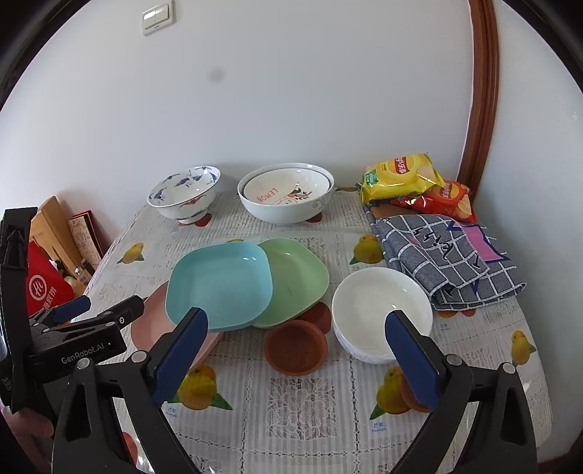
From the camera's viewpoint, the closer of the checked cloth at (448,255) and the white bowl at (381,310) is the white bowl.
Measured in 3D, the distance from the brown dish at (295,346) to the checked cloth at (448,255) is 29.1 cm.
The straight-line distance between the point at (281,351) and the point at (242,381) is 6.4 cm.
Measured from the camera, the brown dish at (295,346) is 25.3 cm away.
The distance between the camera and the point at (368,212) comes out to 45.7 cm.
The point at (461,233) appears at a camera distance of 33.4 cm.
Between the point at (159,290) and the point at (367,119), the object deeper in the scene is the point at (367,119).
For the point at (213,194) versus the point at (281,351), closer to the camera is the point at (281,351).
